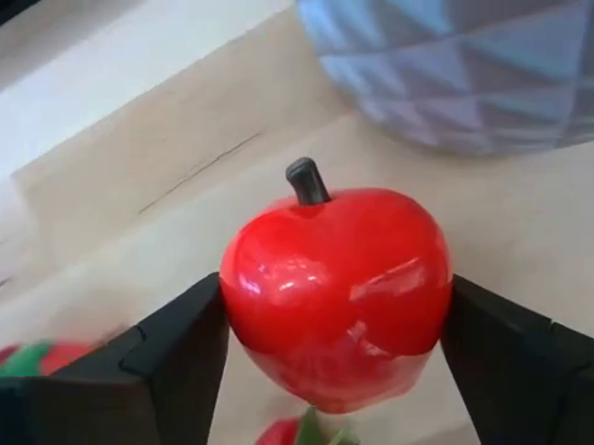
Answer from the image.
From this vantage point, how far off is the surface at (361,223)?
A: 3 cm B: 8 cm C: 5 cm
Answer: B: 8 cm
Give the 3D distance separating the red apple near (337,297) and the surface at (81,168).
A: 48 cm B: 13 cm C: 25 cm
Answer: B: 13 cm
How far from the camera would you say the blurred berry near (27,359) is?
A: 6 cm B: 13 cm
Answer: B: 13 cm
